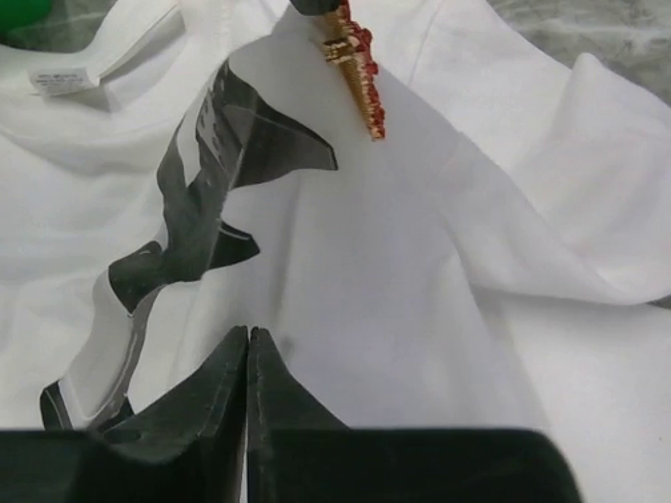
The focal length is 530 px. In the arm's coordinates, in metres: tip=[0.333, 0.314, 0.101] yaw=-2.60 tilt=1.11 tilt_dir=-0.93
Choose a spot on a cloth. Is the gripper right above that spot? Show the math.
Cloth: pixel (458, 270)
Where the gripper would land: (293, 357)
Error right in the image ~ 0.065 m
Error up in the image ~ 0.026 m
Image right, in the arm's axes = (cos(yaw), sin(yaw)) = (cos(-2.60), sin(-2.60)) = (-0.857, -0.516)
Image up, in the arm's axes = (-sin(yaw), cos(yaw)) = (0.516, -0.857)
Move = error right * image right + error up * image up = 0.065 * (-0.857, -0.516) + 0.026 * (0.516, -0.857) = (-0.042, -0.056) m
Target = tip + move = (0.333, 0.314) + (-0.042, -0.056) = (0.291, 0.258) m
Distance to move = sqrt((-0.042)**2 + (-0.056)**2) = 0.070 m
Lined up (within 0.02 m)? 0.070 >= 0.02, so no
